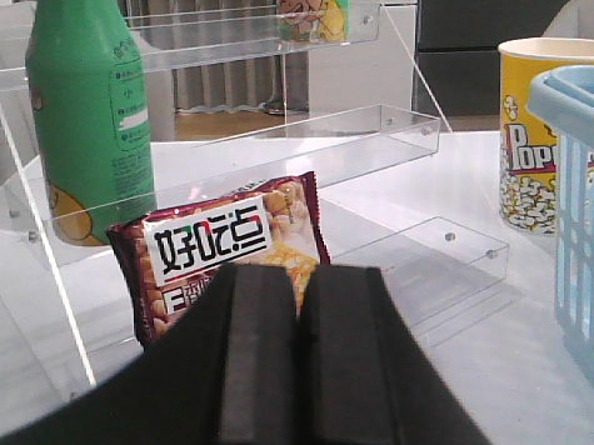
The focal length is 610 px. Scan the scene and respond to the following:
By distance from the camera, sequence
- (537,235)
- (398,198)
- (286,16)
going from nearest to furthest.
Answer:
1. (286,16)
2. (537,235)
3. (398,198)

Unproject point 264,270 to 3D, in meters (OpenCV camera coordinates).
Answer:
(-0.006, 0.008, 0.110)

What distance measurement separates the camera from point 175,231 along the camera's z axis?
35.5 centimetres

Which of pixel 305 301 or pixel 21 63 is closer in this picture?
pixel 305 301

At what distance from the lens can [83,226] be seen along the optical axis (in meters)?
0.369

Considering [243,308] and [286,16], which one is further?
[286,16]

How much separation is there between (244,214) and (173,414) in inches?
12.23

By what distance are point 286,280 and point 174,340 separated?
27 mm

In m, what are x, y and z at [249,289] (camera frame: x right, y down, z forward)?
(-0.008, 0.011, 0.104)

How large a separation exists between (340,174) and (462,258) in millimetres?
158

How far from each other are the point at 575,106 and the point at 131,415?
32.1cm

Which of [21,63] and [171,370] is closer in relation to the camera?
[171,370]

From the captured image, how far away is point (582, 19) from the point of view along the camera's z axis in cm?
154.0

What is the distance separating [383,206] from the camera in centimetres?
68.0

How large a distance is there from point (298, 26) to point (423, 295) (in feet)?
0.812

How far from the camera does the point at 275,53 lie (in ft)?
1.649

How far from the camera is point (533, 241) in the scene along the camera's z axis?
0.590 m

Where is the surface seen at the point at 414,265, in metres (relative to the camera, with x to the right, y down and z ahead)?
(0.106, 0.038, 0.556)

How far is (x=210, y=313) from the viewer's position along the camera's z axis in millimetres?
96

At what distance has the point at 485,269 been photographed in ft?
1.778

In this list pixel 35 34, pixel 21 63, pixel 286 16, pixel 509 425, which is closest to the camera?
pixel 35 34

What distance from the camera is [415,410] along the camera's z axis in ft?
0.251
